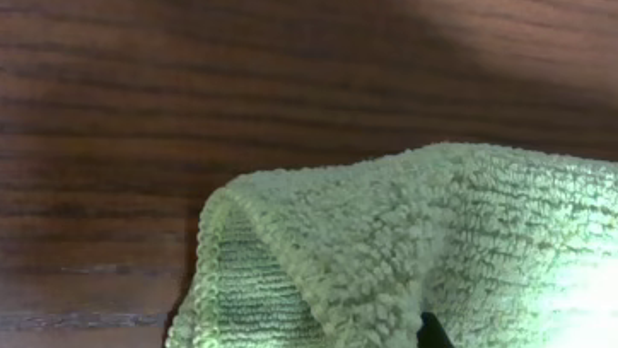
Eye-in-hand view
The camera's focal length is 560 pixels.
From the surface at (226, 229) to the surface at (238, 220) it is 0.3 cm.
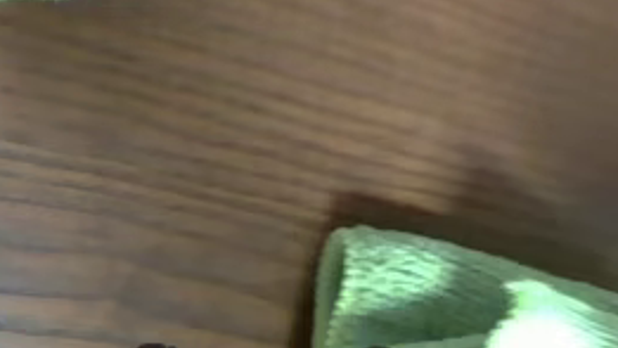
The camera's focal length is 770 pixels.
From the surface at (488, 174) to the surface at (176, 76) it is 11.1 cm.
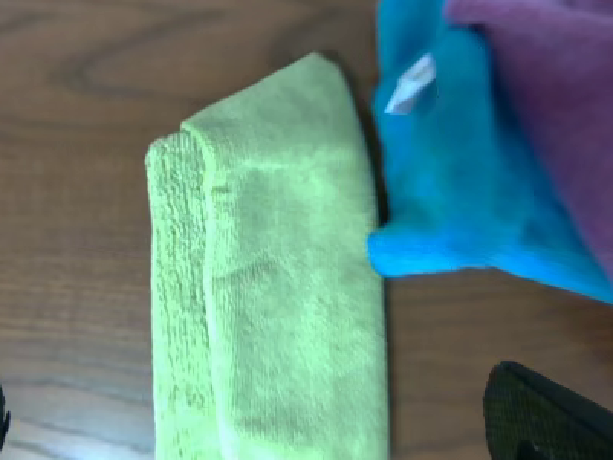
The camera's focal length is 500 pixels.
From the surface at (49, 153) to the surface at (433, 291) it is 24.0 cm.
